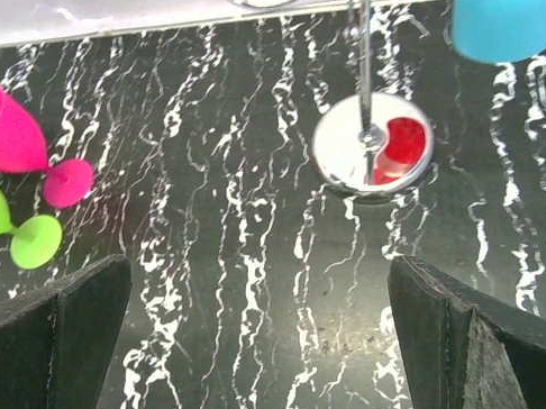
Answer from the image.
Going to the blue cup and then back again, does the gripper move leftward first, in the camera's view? No.
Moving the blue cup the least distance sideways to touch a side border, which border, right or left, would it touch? Right.
